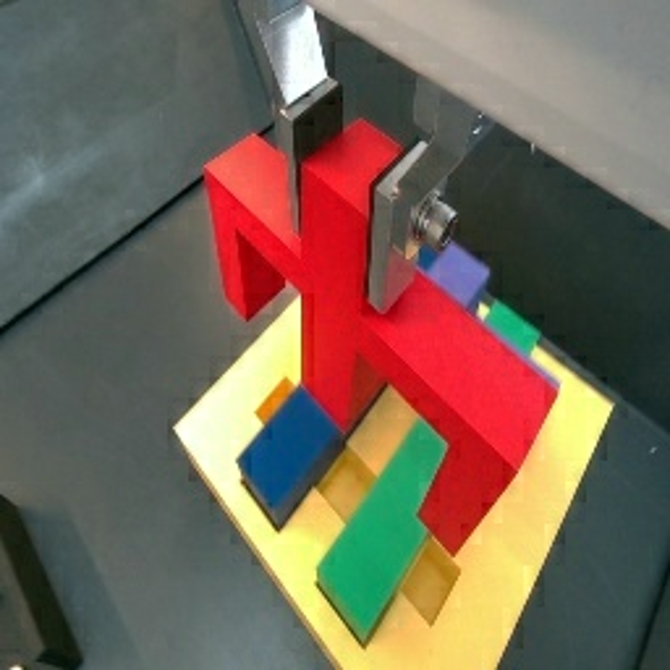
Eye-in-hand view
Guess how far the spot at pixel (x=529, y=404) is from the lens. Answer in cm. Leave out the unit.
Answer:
13.5
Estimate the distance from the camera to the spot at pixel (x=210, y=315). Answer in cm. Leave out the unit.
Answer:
41.2
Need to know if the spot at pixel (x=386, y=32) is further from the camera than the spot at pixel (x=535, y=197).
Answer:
No.
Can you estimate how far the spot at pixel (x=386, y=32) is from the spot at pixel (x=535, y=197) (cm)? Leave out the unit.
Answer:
33.2
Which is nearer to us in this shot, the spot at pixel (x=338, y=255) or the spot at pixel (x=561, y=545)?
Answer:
spot at pixel (x=338, y=255)
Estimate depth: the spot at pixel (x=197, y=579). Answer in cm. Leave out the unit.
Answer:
30.2
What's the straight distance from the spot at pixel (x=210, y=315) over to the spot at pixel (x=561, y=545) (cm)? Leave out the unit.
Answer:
34.1
